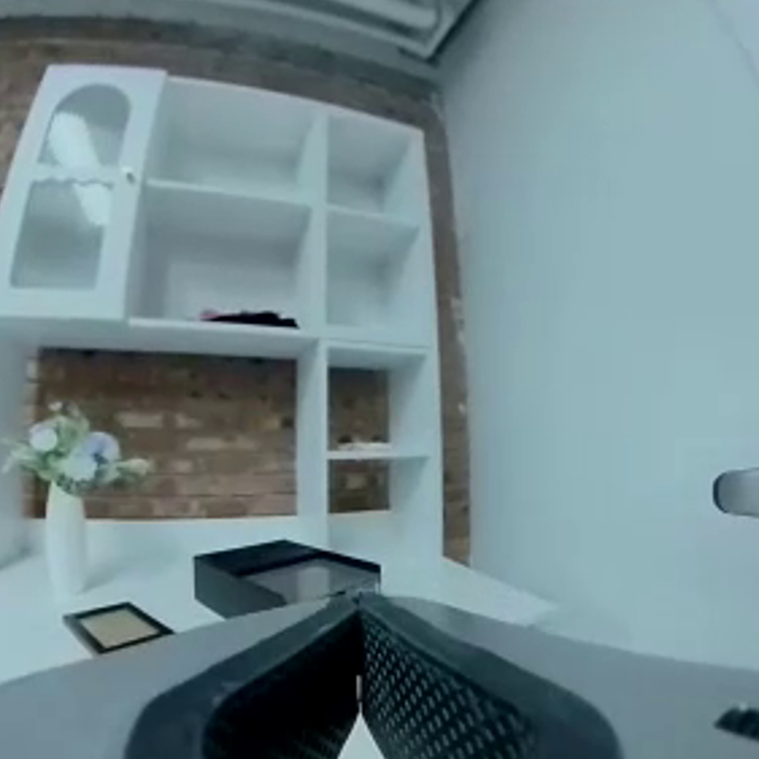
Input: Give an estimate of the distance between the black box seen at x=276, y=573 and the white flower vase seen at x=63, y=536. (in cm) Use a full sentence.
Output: A string stretched from the black box seen at x=276, y=573 to the white flower vase seen at x=63, y=536 would measure 37.4 cm.
